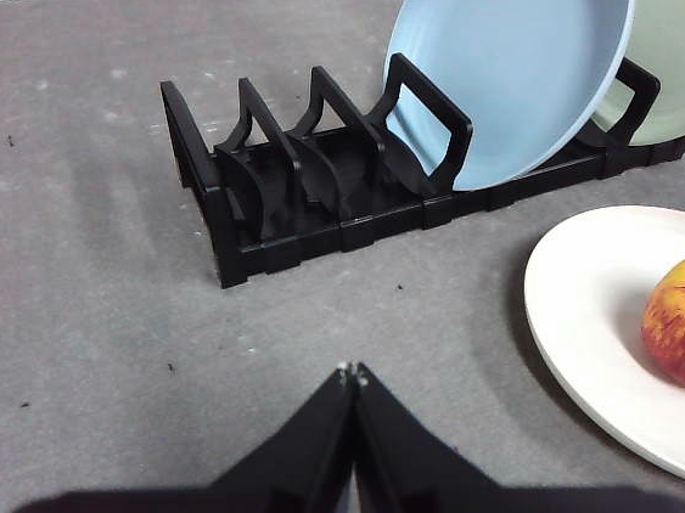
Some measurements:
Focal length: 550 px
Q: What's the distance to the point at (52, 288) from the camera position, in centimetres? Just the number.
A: 34.2
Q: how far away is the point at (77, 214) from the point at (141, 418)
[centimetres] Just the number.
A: 17.4
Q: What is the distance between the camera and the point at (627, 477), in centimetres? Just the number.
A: 27.3
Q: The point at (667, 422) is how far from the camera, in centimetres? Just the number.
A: 28.7
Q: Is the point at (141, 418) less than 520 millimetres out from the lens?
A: yes
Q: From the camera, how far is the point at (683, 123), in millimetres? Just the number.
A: 422
